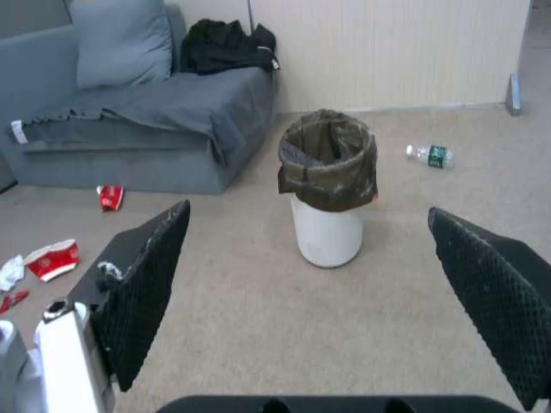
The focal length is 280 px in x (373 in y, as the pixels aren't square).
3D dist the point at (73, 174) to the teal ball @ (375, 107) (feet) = Not in frame
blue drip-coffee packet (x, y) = No blue drip-coffee packet visible
